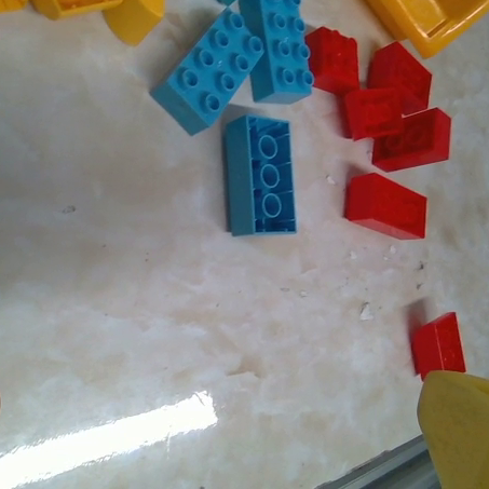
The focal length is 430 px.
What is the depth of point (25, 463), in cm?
17.4
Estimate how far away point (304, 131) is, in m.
0.280
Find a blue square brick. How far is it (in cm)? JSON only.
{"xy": [197, 92], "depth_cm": 21.1}
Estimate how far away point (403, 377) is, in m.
0.319
